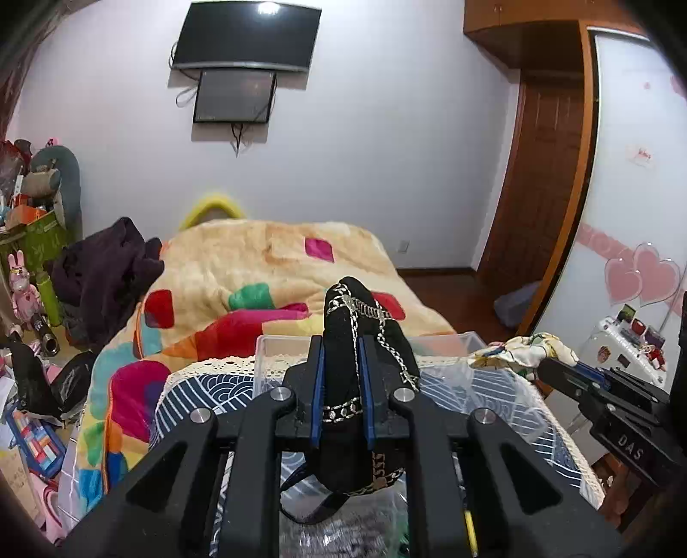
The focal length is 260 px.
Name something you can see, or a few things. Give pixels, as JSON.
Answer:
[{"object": "black chain-trimmed hat", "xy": [341, 358]}, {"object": "clear bin", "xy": [442, 342]}]

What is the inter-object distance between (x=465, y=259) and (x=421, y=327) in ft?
6.347

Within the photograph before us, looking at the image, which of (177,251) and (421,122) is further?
(421,122)

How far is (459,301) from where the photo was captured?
1.817 metres

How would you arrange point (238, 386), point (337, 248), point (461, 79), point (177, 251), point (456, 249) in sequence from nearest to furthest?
point (238, 386) < point (177, 251) < point (337, 248) < point (461, 79) < point (456, 249)

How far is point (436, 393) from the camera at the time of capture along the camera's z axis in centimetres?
29.3

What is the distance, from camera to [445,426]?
0.060 meters

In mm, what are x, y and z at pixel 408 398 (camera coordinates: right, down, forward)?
(19, 36, 72)

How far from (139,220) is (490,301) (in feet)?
8.192

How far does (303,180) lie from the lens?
140.0 cm

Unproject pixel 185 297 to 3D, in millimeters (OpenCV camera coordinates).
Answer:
(-342, 42, 495)

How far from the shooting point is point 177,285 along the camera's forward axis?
1.663ft

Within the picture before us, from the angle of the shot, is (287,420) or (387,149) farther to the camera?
(387,149)

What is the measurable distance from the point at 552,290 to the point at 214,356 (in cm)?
142.5

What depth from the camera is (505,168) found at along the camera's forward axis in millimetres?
1801

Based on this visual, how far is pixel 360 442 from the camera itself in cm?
8.4

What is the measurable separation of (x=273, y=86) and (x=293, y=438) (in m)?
1.414

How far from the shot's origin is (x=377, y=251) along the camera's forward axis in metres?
0.841
